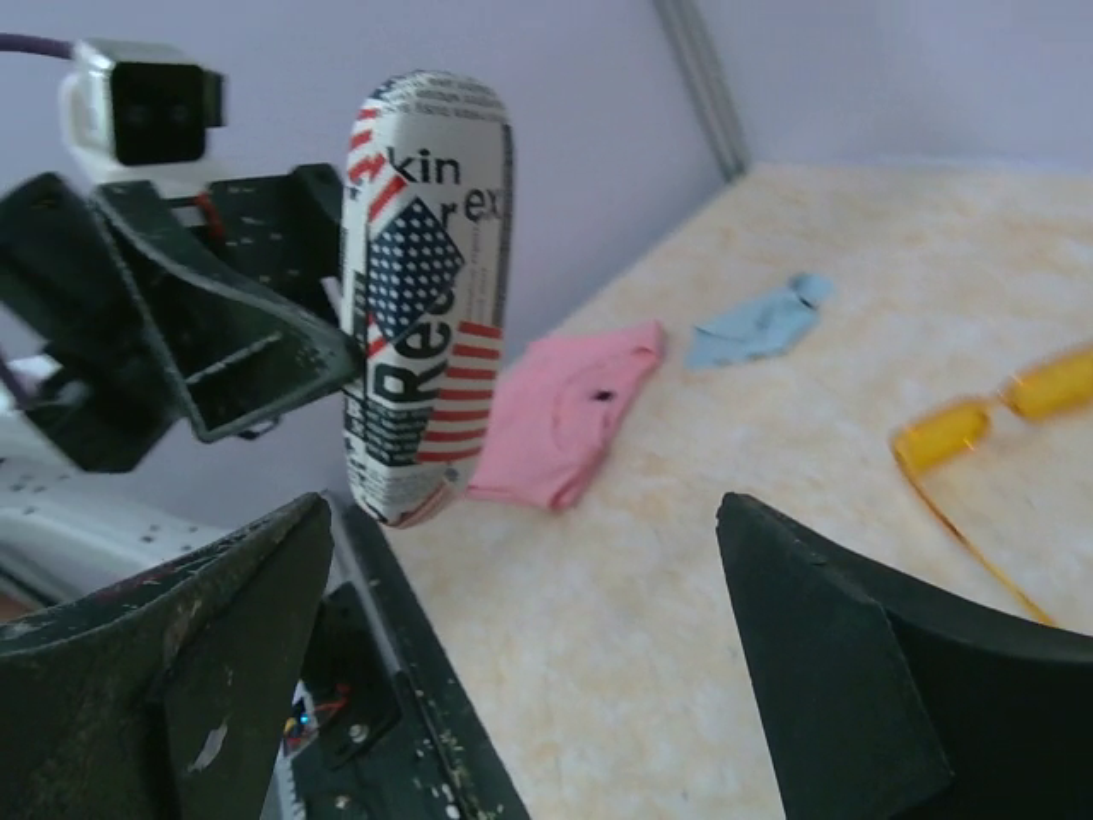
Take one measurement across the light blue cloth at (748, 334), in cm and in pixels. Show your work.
Actual span: about 15.2 cm
Opposite edges: (689, 365), (831, 293)
Apparent span = sqrt((831 - 689)^2 + (365 - 293)^2) = 159 px
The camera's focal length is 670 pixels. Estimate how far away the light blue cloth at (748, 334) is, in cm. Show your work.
Distance from the camera = focal length * actual span / apparent span = 670 * 15.2 / 159 = 64.1 cm
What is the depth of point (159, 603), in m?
0.08
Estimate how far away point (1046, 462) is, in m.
0.42
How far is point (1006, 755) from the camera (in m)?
0.06
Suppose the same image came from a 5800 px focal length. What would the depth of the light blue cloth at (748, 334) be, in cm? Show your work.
Distance from the camera = focal length * actual span / apparent span = 5800 * 15.2 / 159 = 554.5 cm
